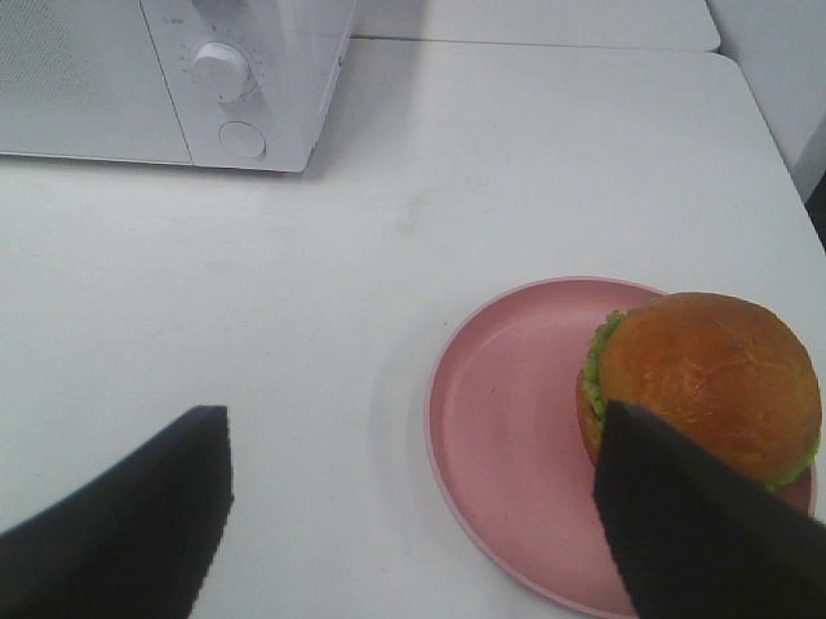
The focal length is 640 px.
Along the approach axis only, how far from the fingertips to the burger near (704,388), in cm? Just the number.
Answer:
14.9
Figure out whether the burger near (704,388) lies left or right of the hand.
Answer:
right
